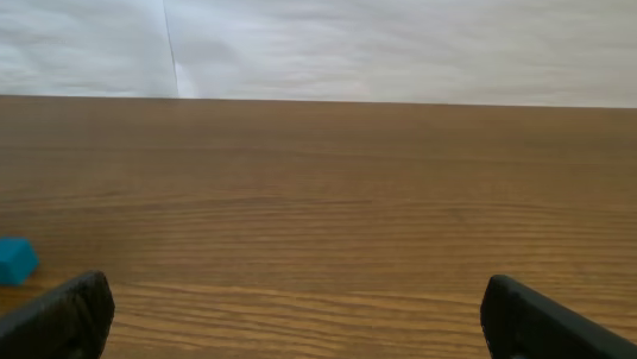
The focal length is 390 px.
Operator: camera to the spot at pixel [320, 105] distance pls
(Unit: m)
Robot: ~0.620m
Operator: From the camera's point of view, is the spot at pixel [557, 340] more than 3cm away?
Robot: yes
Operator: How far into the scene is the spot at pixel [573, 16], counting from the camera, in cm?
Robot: ~55.7cm
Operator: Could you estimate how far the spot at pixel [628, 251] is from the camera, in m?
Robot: ~0.368m
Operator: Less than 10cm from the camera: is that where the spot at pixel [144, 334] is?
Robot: no
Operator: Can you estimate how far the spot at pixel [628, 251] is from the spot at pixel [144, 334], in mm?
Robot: ~418mm
